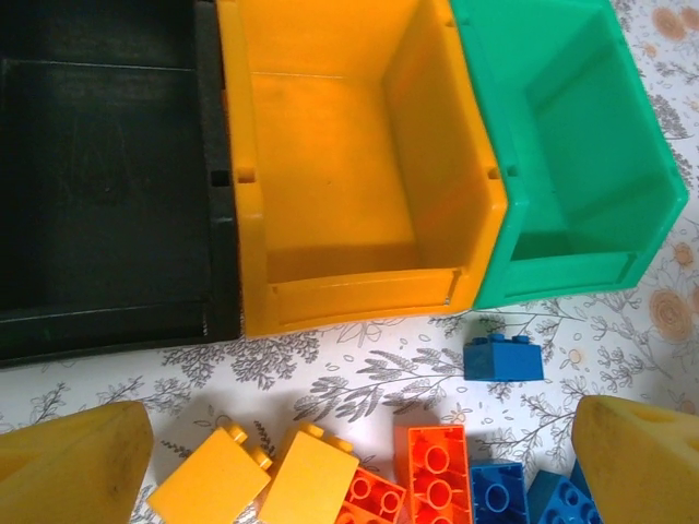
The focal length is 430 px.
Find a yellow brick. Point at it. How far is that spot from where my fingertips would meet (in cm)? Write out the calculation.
Where the fingertips would meet: pixel (361, 418), depth ≈ 9.4 cm
Yellow brick: pixel (314, 474), depth ≈ 18.5 cm
Forward = object depth - fingertip depth = 18.5 - 9.4 = 9.1 cm
Right of the fingertips ≈ -1.9 cm
Down from the fingertips ≈ 5.8 cm
Straight-line distance = √(forward² + right² + down²) = √(9.1² + (-1.9)² + 5.8²) = 11.0 cm
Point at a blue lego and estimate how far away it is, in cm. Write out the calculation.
Pixel: (494, 359)
Edges: (463, 358), (541, 358)
Size in the image = 541 - 463 = 78 px
Actual size ≈ 4.2 cm
Distance = focal length · actual size / size in the image = 430 · 4.2 / 78 = 23.2 cm
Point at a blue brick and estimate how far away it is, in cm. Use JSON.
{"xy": [557, 502], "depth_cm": 22.5}
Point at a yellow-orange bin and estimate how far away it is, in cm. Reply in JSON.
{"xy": [372, 201], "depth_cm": 26.5}
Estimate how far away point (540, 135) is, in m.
0.323
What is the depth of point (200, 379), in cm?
21.2
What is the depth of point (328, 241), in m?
0.248
